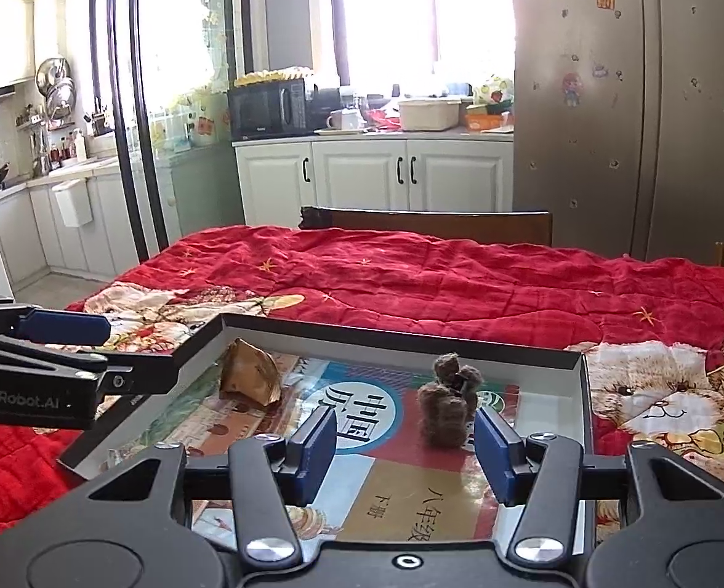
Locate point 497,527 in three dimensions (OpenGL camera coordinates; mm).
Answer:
(73, -130, -224)

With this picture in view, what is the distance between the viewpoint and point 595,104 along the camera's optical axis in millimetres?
1129

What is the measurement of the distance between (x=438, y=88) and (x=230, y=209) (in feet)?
4.04

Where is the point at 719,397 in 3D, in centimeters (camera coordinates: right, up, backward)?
(29.0, -8.4, -28.4)

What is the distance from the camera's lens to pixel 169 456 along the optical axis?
8.1cm

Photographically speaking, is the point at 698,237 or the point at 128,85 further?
the point at 128,85

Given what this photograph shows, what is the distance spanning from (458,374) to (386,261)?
304mm

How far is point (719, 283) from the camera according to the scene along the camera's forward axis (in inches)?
17.50

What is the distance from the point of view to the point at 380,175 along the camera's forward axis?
6.239 ft

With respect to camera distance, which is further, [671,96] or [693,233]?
[693,233]

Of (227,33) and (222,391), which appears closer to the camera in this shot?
(222,391)

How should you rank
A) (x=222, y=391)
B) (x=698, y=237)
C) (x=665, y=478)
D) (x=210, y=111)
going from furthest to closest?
(x=210, y=111) > (x=698, y=237) > (x=222, y=391) > (x=665, y=478)

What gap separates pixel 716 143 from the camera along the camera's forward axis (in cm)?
99.7

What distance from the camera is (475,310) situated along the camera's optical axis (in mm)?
459

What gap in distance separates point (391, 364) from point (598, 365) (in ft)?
0.58

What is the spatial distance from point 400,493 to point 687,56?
138.5 cm

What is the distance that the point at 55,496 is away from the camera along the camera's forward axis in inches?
10.34

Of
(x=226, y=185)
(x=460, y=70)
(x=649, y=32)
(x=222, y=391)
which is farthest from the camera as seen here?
(x=226, y=185)

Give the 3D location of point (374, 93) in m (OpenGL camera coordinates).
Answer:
(0.046, 0.982, -2.100)

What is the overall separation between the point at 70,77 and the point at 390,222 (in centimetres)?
385.3

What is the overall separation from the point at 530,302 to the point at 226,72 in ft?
7.47

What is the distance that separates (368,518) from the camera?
24.2cm

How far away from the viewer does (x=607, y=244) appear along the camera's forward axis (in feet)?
4.18
